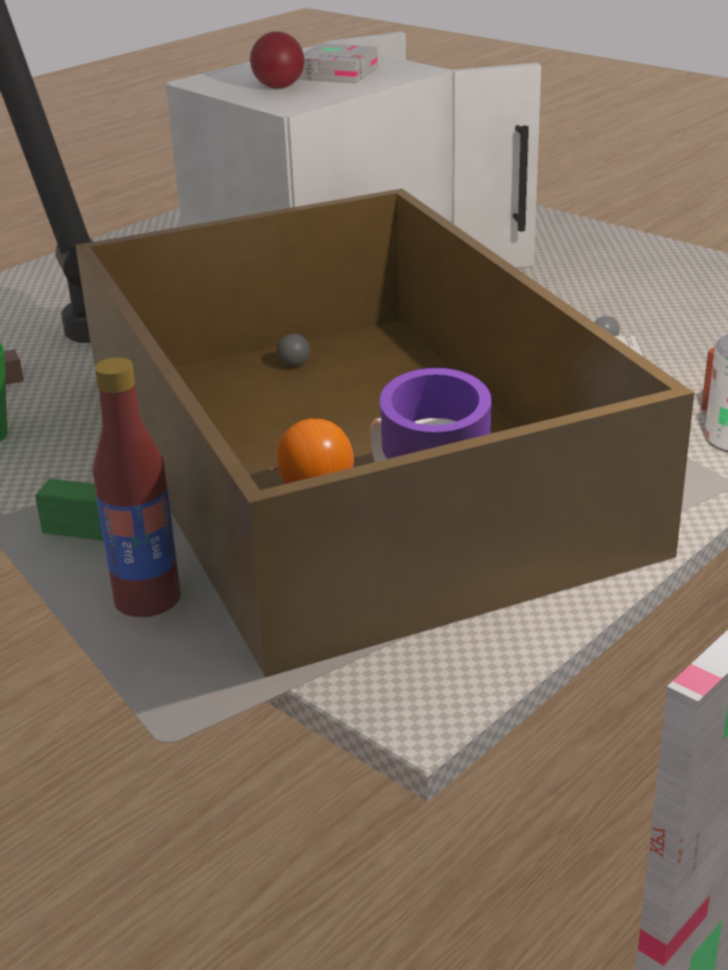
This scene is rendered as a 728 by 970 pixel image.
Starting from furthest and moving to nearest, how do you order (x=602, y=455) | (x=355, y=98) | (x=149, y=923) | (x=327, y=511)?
(x=149, y=923) → (x=355, y=98) → (x=602, y=455) → (x=327, y=511)

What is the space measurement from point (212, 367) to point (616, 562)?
1.976 feet

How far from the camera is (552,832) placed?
1985 mm

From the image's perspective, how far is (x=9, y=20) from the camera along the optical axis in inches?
57.08

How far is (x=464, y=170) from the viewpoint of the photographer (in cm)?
172.0

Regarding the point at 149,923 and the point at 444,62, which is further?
the point at 444,62

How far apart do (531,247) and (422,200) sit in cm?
18.3

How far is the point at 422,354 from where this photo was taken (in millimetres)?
1580

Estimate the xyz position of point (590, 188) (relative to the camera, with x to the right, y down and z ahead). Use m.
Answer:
(0.766, -1.004, 4.457)

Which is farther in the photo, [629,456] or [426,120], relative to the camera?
[426,120]

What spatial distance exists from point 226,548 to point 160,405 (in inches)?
7.48

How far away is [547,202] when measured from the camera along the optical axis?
14.301 ft

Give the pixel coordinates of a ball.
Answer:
[293,350]

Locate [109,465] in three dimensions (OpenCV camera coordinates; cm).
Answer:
(-21.0, -1.6, 108.2)

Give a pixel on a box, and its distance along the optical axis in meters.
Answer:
[339,62], 1.615 meters

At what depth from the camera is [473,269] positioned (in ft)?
4.697

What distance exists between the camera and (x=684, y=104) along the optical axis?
5.284 meters

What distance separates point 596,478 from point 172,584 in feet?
1.248

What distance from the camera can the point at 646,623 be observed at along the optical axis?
7.913 ft
